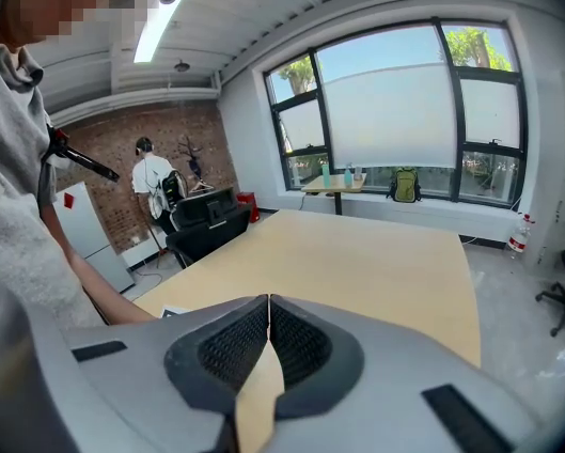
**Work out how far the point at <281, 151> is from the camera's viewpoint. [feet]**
9 feet.

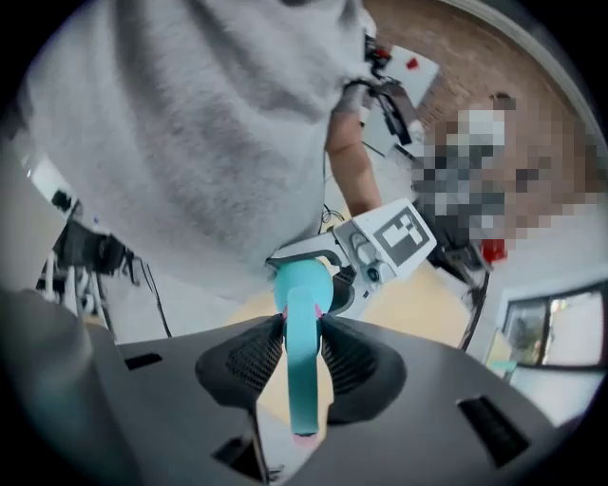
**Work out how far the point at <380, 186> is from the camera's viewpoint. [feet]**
5 feet.

